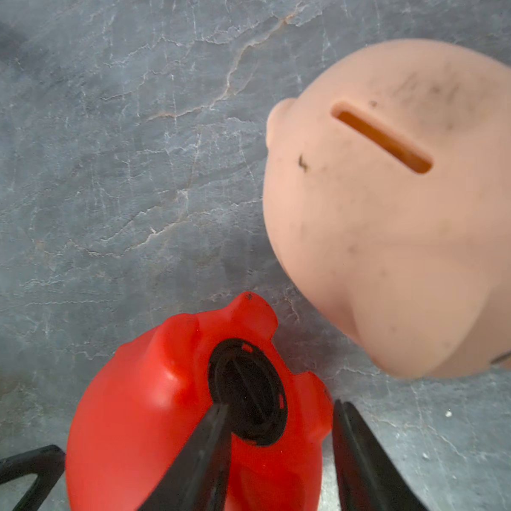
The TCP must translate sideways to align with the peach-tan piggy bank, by 3.3cm right.
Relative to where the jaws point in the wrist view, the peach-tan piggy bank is 7.1cm up.
